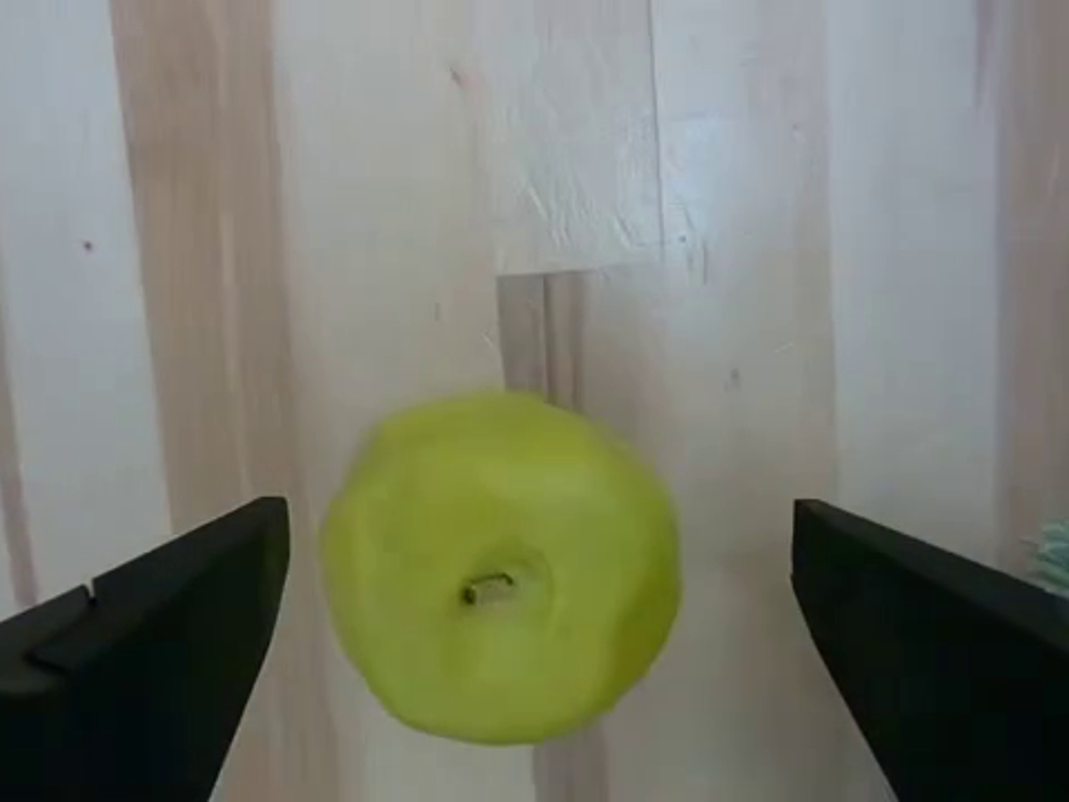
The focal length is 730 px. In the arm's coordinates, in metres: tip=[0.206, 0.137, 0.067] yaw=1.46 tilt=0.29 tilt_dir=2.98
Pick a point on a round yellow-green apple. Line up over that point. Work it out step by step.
Round yellow-green apple: at (499, 566)
Where the gripper would land: (534, 507)
Offset right in the image ≈ -0.005 m
Offset up in the image ≈ -0.011 m
Image right, in the arm's axes = (cos(yaw), sin(yaw)) = (cos(1.46), sin(1.46)) = (0.111, 0.994)
Image up, in the arm's axes = (-sin(yaw), cos(yaw)) = (-0.994, 0.111)
Move = offset right · image right + offset up · image up = -0.005 · (0.111, 0.994) + (-0.011) · (-0.994, 0.111) = (0.010, -0.006) m
Goal = tip + move = (0.206, 0.137) + (0.010, -0.006) = (0.216, 0.131) m
Length of the move = √(0.010² + (-0.006)²) = 0.012 m
Lined up before the move (within 0.02 m)? 0.012 < 0.02, so yes
